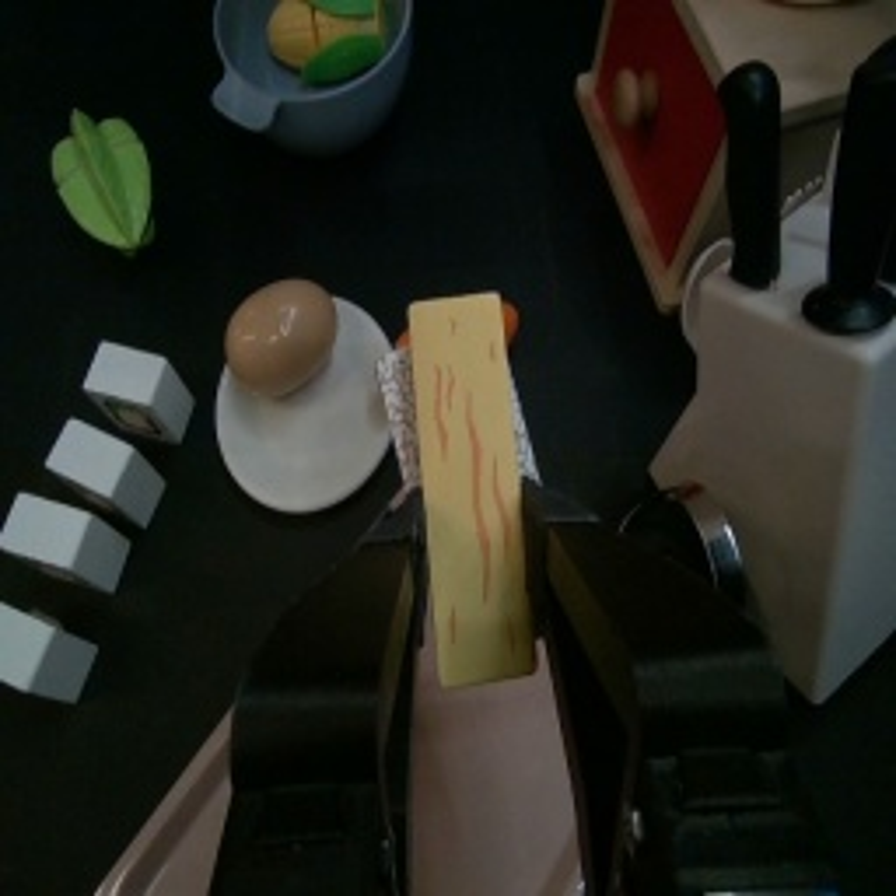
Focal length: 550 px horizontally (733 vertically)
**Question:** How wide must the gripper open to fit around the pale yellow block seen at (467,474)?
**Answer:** 0.022 meters.

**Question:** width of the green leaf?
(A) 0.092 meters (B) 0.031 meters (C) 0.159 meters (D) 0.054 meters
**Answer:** D

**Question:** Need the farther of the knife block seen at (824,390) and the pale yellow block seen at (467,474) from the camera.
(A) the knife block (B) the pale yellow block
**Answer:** A

